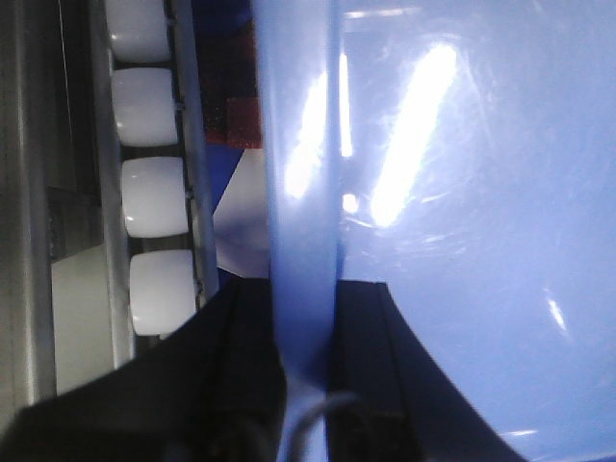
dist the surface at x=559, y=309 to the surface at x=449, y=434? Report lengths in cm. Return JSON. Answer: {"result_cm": 14.7}
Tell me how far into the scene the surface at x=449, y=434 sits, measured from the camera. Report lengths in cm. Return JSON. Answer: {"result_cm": 6.2}
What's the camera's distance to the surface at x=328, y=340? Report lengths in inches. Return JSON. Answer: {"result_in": 3.8}
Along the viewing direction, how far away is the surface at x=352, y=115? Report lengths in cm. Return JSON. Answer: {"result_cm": 15.7}
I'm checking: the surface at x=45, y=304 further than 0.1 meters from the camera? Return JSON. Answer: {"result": true}
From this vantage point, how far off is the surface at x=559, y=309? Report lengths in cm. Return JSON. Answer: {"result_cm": 18.4}
